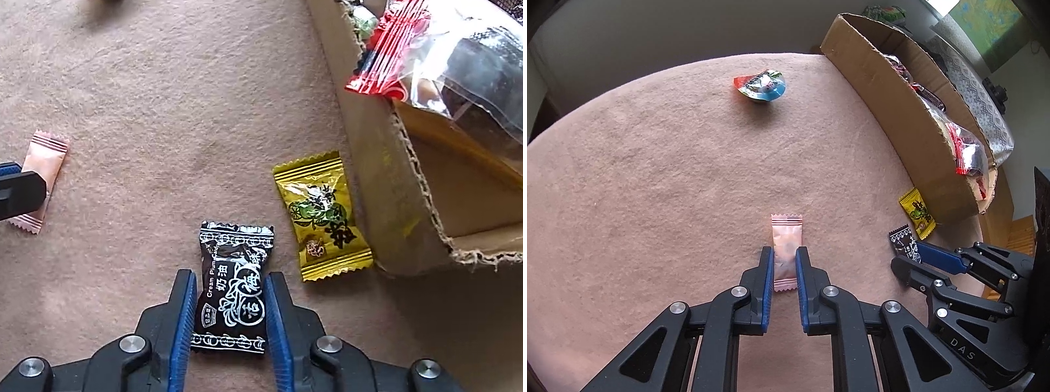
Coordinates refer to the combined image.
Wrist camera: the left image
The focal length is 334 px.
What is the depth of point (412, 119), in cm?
11.1
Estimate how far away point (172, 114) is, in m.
0.147
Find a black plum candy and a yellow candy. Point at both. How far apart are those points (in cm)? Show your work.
Black plum candy: pixel (235, 250), depth: about 12.3 cm
Yellow candy: pixel (321, 218), depth: about 12.0 cm
Gap across the image: about 3.4 cm
Depth gap = 12.3 - 12.0 = 0.3 cm
Distance = sqrt(gap across the image^2 + depth gap^2) = sqrt(3.4^2 + 0.3^2) = 3.4 cm
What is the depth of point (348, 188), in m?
0.129
